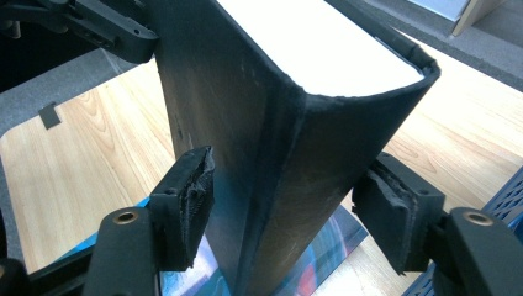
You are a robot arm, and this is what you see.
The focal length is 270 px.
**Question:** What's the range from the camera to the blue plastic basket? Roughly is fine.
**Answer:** around 226 millimetres

